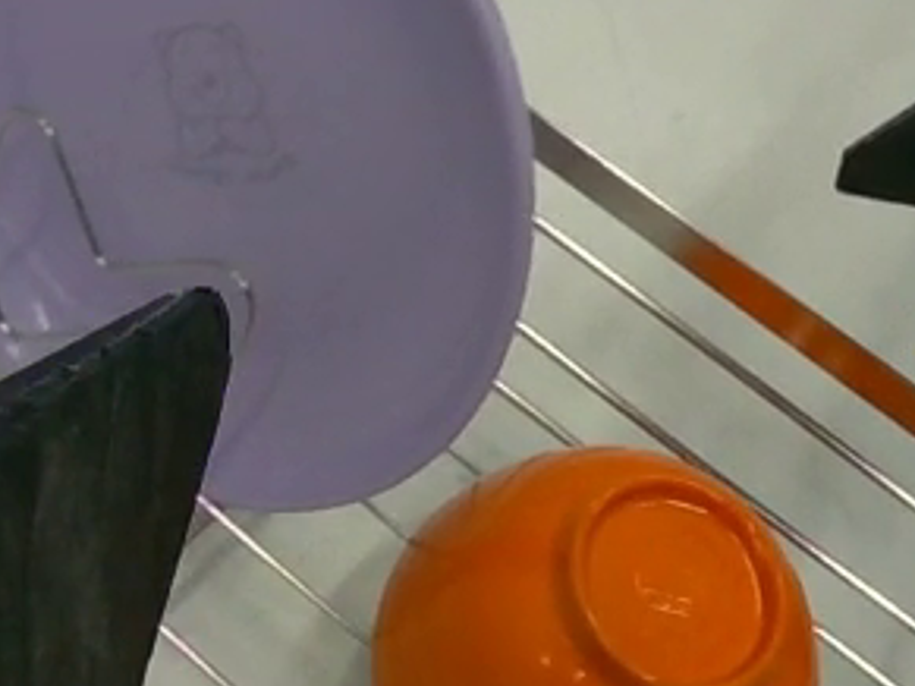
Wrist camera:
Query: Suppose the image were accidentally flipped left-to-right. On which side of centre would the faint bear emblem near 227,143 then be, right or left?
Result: right
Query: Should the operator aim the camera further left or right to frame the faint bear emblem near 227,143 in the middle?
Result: left
